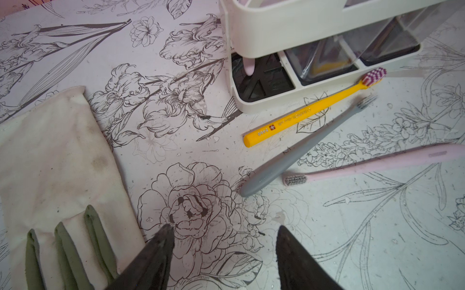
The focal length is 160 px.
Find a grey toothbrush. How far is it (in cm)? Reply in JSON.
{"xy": [264, 176], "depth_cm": 17.0}
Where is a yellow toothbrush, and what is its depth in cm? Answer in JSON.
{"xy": [373, 76], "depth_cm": 18.7}
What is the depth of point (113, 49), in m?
0.26
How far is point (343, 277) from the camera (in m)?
0.14
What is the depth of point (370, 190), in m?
0.16
